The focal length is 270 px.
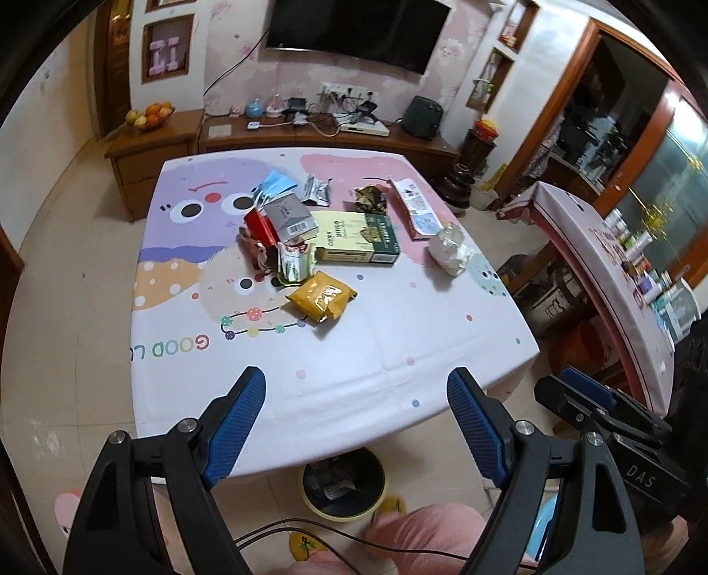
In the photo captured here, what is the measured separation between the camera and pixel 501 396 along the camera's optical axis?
548mm

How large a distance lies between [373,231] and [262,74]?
1520 millimetres

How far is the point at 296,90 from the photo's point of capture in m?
1.312

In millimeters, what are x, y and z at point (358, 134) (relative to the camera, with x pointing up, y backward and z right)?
(995, -1428, 31)

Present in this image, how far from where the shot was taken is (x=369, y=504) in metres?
0.597

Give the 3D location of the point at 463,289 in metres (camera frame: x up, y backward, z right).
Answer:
(0.019, -0.471, 0.201)

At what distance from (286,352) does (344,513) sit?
58.6 cm

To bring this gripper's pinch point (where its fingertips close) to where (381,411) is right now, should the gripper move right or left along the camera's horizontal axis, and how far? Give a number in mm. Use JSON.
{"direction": "right", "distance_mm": 35}

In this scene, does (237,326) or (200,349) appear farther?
(237,326)

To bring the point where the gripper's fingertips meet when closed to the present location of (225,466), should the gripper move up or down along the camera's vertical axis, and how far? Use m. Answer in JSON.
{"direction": "down", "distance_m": 0.020}

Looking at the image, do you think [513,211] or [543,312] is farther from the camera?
[543,312]

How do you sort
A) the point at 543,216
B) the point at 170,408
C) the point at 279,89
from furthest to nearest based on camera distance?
1. the point at 279,89
2. the point at 543,216
3. the point at 170,408

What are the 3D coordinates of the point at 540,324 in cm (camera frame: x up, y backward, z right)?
(-14.6, -133.6, 110.8)

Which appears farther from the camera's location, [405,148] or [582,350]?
[405,148]

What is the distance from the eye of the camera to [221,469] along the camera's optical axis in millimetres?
67

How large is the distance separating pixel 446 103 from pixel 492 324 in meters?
2.091

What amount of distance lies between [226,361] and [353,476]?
28.05 inches

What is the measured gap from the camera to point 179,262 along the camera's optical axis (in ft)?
1.154

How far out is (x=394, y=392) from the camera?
0.334 metres

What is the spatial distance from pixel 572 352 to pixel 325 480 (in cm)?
143.0

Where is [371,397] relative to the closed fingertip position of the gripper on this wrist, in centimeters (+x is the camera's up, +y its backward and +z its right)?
(-8.7, -19.2, 2.3)

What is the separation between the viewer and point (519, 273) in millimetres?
1264

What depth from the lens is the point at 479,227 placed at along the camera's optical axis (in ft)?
6.143

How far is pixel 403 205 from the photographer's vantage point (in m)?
0.532

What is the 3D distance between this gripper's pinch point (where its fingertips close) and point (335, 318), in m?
0.214

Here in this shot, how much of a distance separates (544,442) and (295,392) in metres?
0.281

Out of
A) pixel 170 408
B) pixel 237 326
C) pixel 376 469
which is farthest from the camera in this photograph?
pixel 376 469
